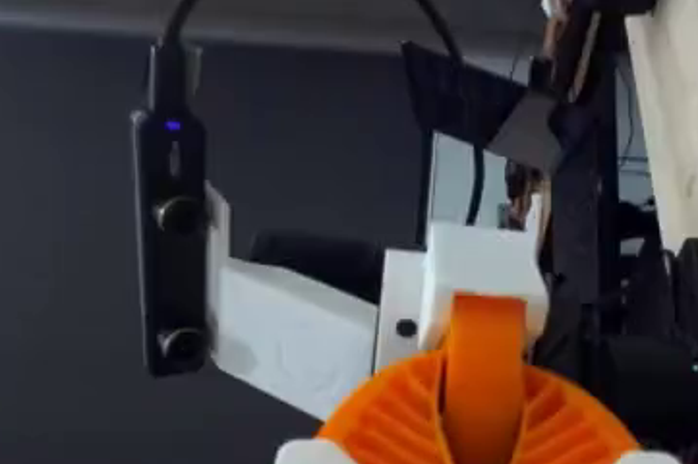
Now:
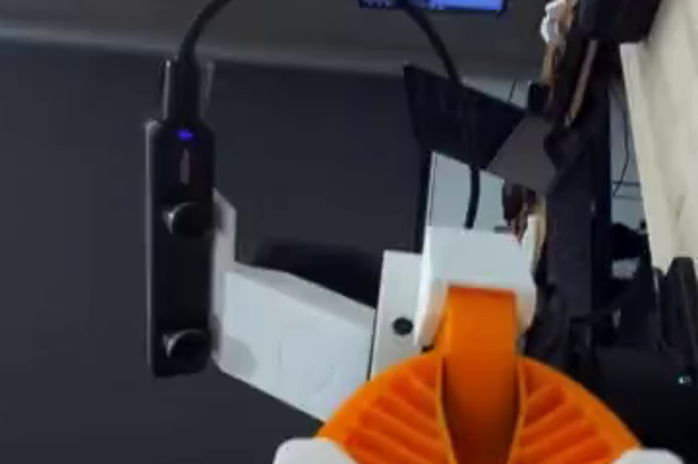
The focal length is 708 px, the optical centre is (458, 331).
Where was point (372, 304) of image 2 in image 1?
[373, 302]
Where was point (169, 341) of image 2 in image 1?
[164, 340]
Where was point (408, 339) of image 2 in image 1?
[413, 342]
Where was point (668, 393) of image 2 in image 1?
[681, 380]
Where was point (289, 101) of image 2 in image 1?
[287, 81]
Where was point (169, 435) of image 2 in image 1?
[176, 421]
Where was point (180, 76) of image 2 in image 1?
[166, 63]
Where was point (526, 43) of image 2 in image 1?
[528, 15]
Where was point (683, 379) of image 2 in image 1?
[697, 366]
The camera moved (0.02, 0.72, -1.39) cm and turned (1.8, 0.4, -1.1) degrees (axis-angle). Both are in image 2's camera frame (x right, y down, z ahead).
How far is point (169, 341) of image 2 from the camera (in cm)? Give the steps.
In image 1: (164, 340)
Lens distortion: small
Without the rotation = (164, 340) rotated by (-1.8, -0.4, 1.1) degrees = (158, 357)
Parallax in y = 357 - 341 = 16 px
Pixels from centre = 357 - 331 = 26 px
Depth = (focal length * move down - pixels from centre * move ahead) / parallax = (708 * 0.72 - 26 * (-1.39)) / 16 = (509.76 - (-36.14)) / 16 = 545.9 / 16 = 34.1 cm
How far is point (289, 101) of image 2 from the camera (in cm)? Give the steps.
In image 1: (287, 81)
Lens distortion: small
Without the rotation = (287, 81) rotated by (-1.8, -0.4, 1.1) degrees = (288, 102)
Parallax in x = 288 - 289 = -1 px, too small to triangulate
Depth by eye ~ 318.0 cm
